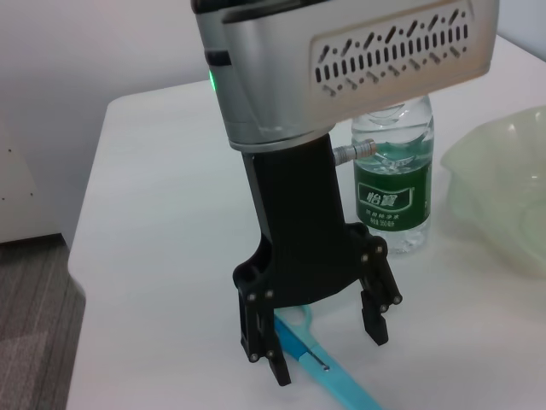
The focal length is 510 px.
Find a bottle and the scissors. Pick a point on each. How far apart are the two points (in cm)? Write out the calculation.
Bottle: pixel (393, 178), depth ≈ 37.7 cm
Scissors: pixel (299, 342), depth ≈ 35.6 cm
Offset across the image ≈ 13.3 cm
Depth offset = 37.7 - 35.6 = 2.1 cm
Straight-line distance = sqrt(offset across the image^2 + depth offset^2) = sqrt(13.3^2 + 2.1^2) = 13.5 cm
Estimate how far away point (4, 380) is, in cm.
141.3
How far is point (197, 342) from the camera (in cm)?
37.8
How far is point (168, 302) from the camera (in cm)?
41.4
